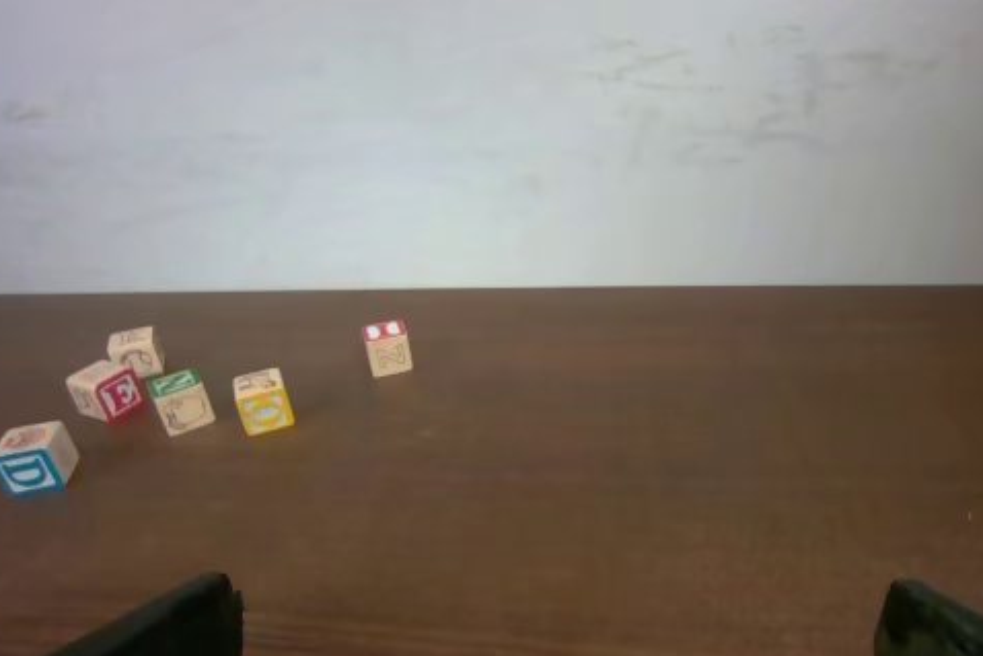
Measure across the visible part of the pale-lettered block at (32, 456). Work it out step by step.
Real size ≈ 4.0 cm
Edges: (27, 425), (39, 490)
Size in the image = √((39 − 27)² + (490 − 425)²) = 66 px
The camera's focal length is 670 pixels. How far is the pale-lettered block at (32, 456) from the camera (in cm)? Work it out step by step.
Depth = focal length × real size ÷ size in the image = 670 × 4.0 ÷ 66 = 40.6 cm
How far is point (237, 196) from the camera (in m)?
0.61
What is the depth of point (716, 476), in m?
0.38
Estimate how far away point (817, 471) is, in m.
0.38
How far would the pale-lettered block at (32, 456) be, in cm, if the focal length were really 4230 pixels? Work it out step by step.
Depth = focal length × real size ÷ size in the image = 4230 × 4.0 ÷ 66 = 256.4 cm
